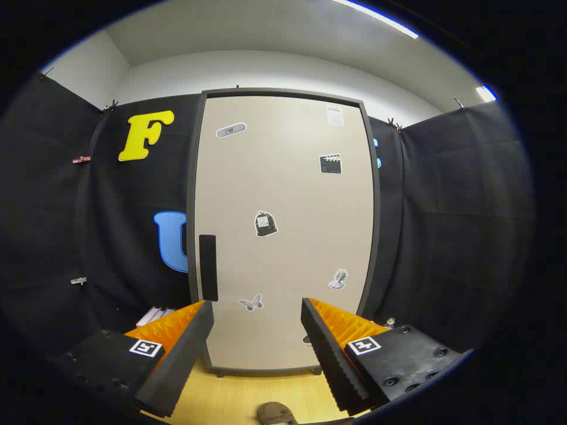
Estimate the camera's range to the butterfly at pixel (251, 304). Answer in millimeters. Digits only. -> 339
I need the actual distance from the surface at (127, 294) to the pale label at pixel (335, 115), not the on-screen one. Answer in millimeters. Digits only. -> 1160
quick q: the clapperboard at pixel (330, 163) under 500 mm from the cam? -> yes
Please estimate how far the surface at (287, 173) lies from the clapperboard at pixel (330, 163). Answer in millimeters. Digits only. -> 87
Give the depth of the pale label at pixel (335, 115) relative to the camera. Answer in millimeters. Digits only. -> 355
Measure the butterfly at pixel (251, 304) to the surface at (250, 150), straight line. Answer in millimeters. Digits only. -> 343
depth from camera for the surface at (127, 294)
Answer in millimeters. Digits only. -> 639
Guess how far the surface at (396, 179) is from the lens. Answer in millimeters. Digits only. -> 977
